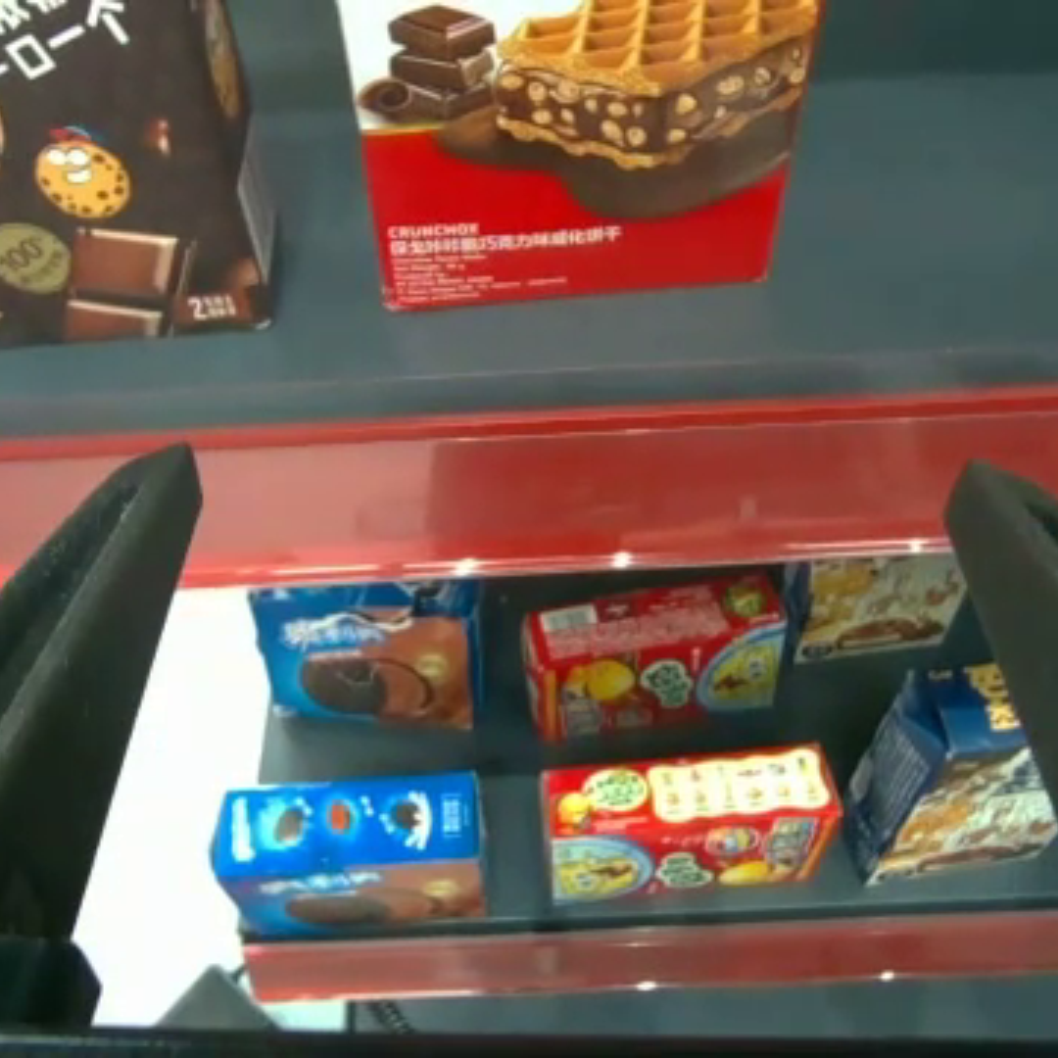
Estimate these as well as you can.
Of the red box at (x=689, y=821) and the cookie box at (x=16, y=136), the one farther from the camera is the red box.
Lengthwise, the red box at (x=689, y=821) comes in at around 14.5 centimeters.
In the real scene, the cookie box at (x=16, y=136) and the red box at (x=689, y=821) are separated by 40.4 centimeters, point to point.
